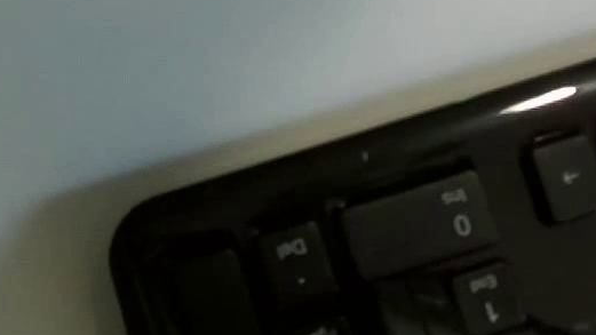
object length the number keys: 3.2 cm
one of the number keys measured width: 1.7 cm
